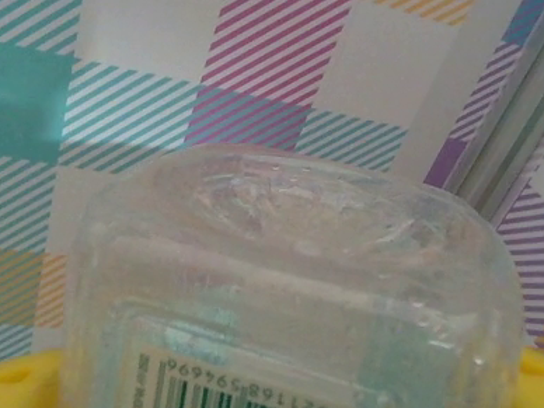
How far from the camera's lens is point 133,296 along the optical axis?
69 mm

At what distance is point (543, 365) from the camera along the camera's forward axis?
0.083 m

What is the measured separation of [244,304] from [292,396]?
0.012 metres

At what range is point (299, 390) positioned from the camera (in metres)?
0.065

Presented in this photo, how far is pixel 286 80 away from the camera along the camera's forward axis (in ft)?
1.318

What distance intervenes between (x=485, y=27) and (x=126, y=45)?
263mm

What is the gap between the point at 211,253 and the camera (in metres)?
0.068

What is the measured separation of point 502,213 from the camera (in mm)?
470

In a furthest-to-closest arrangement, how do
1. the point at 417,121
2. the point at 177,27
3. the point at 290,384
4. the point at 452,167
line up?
the point at 452,167, the point at 417,121, the point at 177,27, the point at 290,384

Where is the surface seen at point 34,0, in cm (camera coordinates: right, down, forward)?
(-14.9, -12.7, 33.2)

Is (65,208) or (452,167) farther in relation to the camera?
(452,167)

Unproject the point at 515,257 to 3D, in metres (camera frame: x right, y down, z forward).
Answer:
(0.198, 0.043, 0.456)

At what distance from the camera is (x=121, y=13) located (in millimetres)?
347

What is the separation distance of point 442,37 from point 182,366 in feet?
1.286

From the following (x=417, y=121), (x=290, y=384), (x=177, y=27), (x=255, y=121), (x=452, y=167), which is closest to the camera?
(x=290, y=384)

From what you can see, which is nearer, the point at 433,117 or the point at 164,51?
the point at 164,51

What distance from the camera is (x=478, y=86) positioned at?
1.439 ft

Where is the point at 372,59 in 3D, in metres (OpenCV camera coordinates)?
(0.074, -0.108, 0.405)

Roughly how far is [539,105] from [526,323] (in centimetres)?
16.9

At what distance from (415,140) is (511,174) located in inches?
3.22

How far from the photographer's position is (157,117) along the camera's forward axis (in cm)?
39.8

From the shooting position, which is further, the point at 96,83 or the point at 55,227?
the point at 55,227

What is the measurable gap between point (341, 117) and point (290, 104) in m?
0.044
